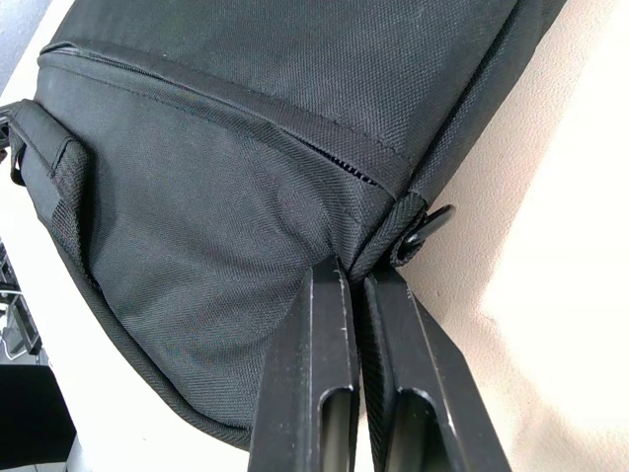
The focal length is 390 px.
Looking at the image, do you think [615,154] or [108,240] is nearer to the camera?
[615,154]

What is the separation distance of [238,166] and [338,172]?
41 millimetres

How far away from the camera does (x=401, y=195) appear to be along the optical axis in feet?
0.279

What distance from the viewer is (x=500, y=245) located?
0.355 ft

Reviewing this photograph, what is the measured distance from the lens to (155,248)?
13.7 cm

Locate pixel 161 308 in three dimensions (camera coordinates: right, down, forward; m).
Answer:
(-0.052, 0.025, 0.132)

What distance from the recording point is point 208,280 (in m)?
0.117

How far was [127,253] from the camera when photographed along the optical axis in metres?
0.147

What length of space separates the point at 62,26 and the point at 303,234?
9.04 inches

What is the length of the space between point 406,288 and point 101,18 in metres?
0.209

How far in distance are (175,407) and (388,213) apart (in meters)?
0.097

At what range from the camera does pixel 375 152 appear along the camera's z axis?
0.086 metres

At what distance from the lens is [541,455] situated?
90 mm

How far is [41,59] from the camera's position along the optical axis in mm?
235

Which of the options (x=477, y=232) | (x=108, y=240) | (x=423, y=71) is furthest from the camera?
(x=108, y=240)

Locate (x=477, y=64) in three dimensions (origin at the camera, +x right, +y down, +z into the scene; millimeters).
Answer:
(38, -40, 90)

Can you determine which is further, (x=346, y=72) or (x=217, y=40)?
(x=217, y=40)

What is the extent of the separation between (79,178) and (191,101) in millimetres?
71

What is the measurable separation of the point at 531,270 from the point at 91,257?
0.167m

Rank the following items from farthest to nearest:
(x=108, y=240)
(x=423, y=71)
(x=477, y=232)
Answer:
(x=108, y=240) → (x=477, y=232) → (x=423, y=71)

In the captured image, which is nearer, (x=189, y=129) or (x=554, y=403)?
(x=554, y=403)

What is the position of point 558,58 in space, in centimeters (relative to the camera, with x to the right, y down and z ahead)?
(7.3, -5.3, 11.5)

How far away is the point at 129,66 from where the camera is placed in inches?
6.12
